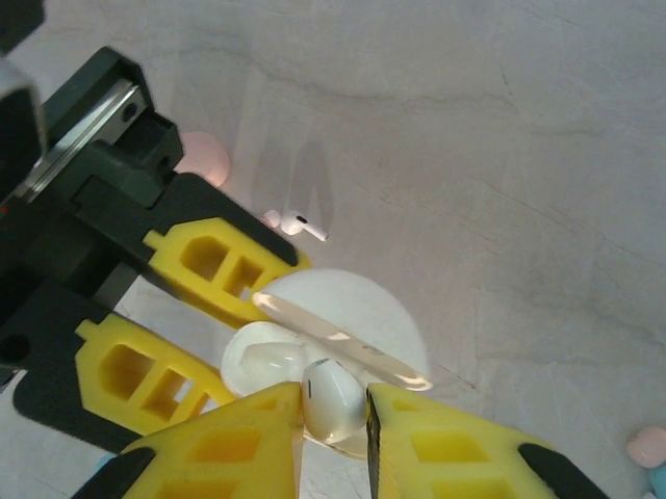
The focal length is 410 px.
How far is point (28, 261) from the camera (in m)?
0.093
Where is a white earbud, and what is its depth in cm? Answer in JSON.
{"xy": [334, 397], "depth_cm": 8.1}
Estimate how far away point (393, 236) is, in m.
0.266
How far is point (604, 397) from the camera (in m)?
0.222
